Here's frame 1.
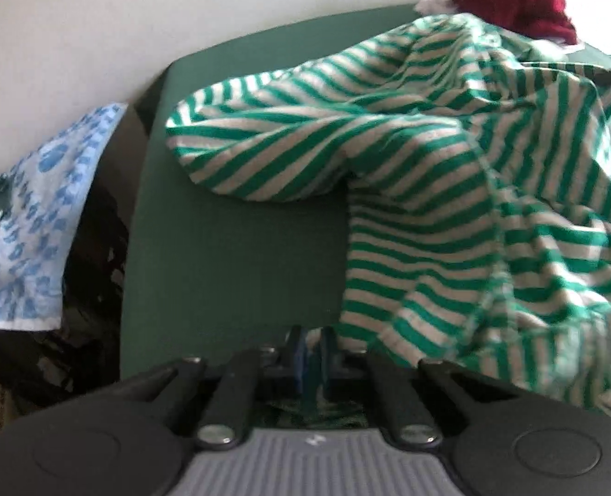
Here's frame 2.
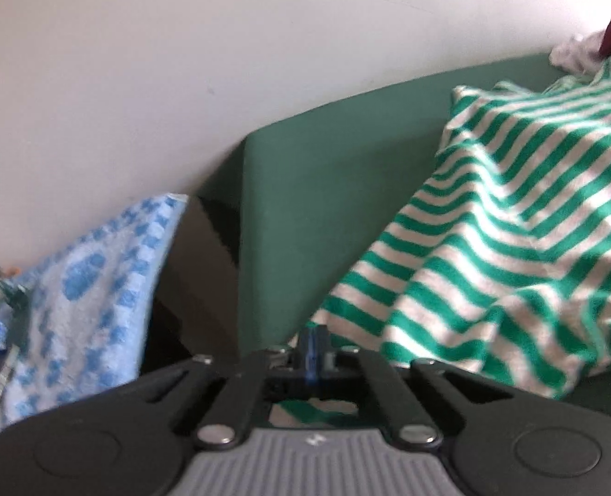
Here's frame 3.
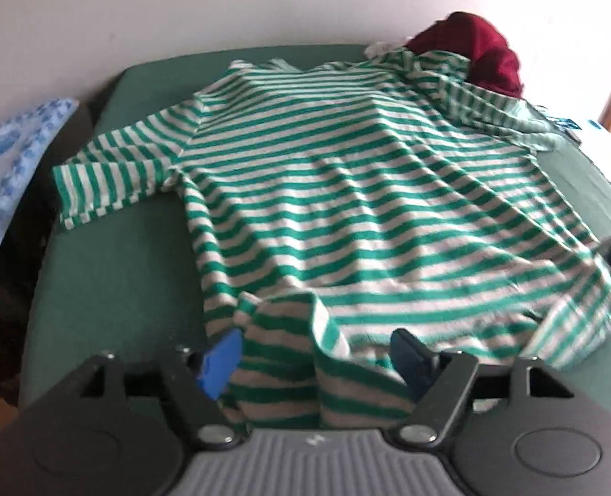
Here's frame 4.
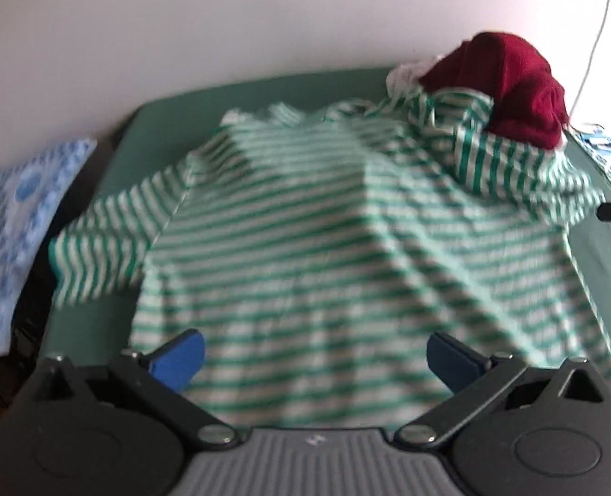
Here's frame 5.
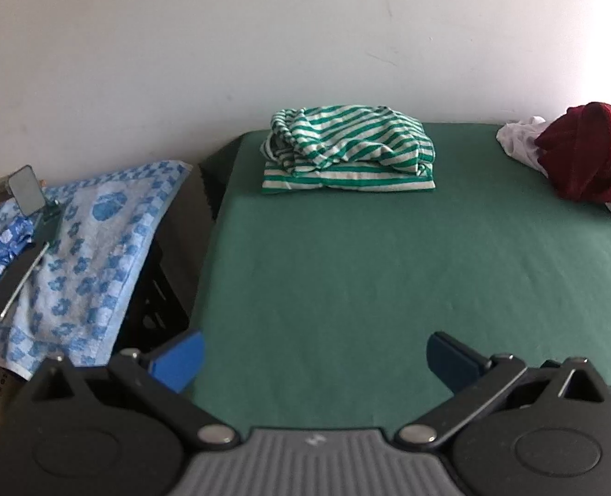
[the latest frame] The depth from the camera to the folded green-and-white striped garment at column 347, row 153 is 441 millimetres.
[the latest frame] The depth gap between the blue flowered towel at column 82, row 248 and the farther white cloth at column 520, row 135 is 70 millimetres.
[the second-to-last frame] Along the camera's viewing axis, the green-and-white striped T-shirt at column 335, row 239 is 331 millimetres out.
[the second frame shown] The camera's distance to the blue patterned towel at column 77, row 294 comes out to 298 millimetres.
